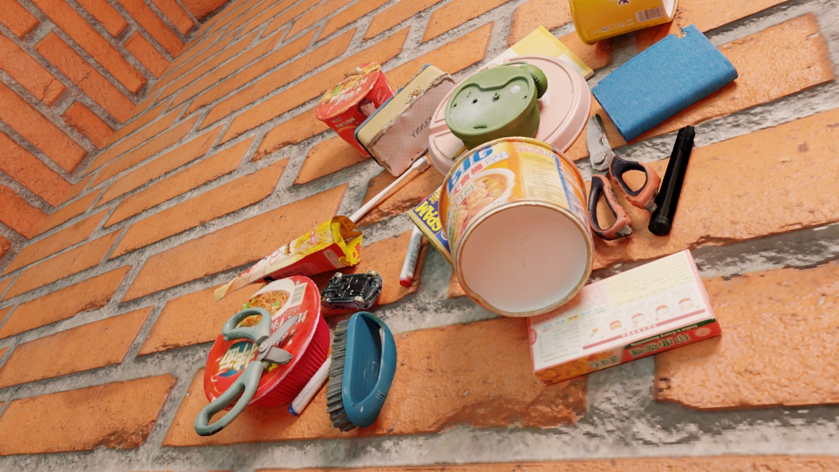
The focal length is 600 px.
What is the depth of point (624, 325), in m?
0.516
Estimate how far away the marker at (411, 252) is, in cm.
78.7
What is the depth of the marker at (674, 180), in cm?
59.5
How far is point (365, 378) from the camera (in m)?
0.631
